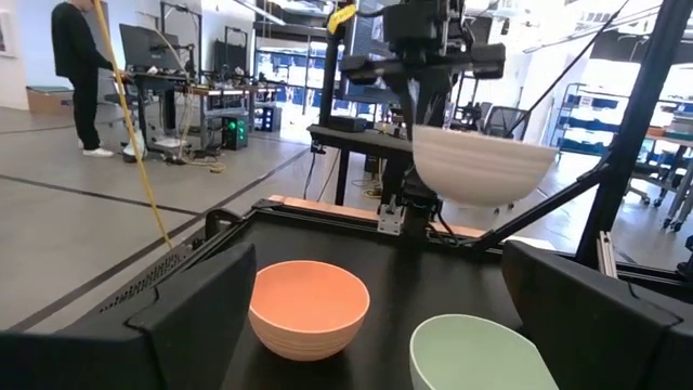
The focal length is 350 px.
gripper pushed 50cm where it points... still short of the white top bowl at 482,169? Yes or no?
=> no
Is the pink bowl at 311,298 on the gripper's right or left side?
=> left
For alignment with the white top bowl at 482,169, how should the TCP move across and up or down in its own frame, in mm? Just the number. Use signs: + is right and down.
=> (+109, +27)
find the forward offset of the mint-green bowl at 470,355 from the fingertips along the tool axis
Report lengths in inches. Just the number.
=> 8.7
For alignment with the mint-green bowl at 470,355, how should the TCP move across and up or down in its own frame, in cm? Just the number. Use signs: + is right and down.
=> (+12.9, +25.2)
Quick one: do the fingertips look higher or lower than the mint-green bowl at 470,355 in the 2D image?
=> higher
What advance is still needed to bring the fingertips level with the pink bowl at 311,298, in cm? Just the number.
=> 30.7
